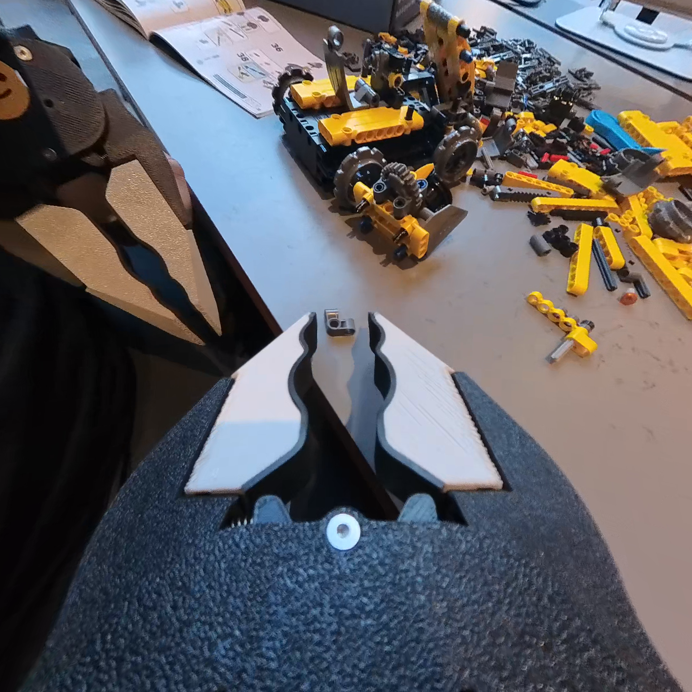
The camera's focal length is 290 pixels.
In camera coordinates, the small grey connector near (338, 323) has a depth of 0.16 m.
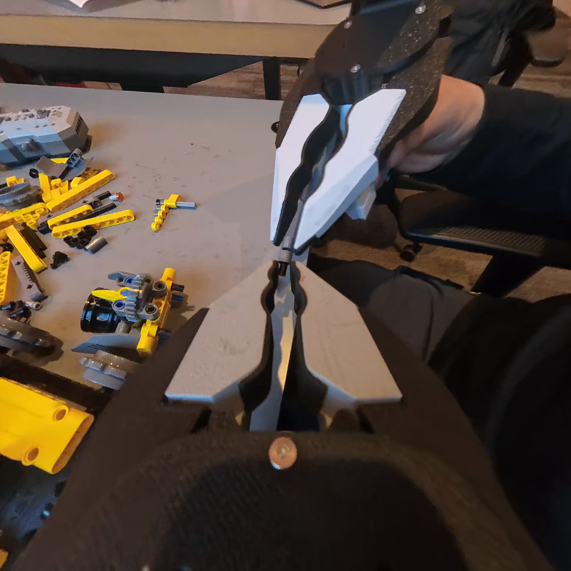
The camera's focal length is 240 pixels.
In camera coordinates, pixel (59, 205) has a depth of 0.24 m.
